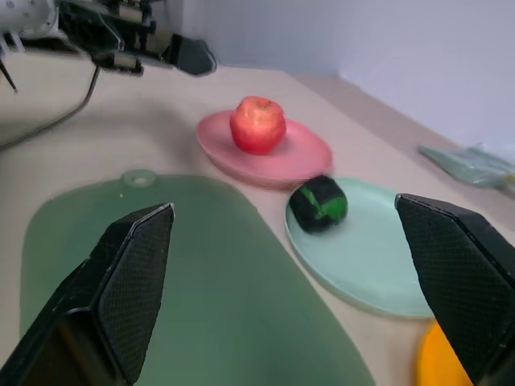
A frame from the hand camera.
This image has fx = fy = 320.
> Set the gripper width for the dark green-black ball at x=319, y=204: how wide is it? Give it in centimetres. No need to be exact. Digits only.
6
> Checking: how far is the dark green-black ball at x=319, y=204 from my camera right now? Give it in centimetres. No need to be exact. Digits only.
32
